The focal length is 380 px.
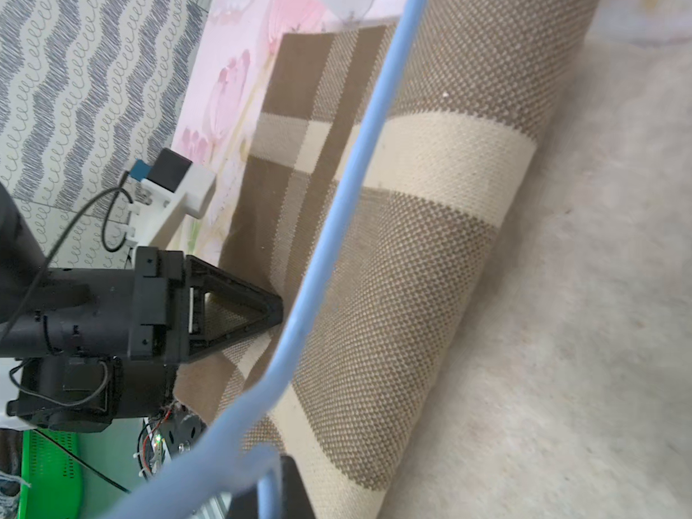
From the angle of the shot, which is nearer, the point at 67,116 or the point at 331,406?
the point at 331,406

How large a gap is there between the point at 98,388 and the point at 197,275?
19.8cm

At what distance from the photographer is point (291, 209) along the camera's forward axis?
27.3 cm

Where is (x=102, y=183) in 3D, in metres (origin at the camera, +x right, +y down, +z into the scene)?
(-0.403, -0.118, 0.554)

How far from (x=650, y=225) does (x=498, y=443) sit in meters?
0.09

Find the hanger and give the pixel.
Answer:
(343, 209)

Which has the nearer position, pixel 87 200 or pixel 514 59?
pixel 514 59

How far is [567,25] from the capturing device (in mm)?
146

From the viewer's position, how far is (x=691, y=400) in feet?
0.46

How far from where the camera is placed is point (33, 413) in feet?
0.95

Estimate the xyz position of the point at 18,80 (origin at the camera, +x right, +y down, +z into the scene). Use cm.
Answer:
(-45.0, -23.2, 43.7)

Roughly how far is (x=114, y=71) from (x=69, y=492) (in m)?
0.65

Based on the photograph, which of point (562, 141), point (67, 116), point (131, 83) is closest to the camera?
point (562, 141)

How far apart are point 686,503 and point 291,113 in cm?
27.0

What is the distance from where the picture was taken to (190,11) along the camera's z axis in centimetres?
56.0

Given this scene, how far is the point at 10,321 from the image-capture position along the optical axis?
18.6 cm

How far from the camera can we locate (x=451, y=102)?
151 mm

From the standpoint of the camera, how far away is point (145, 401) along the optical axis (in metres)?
0.38
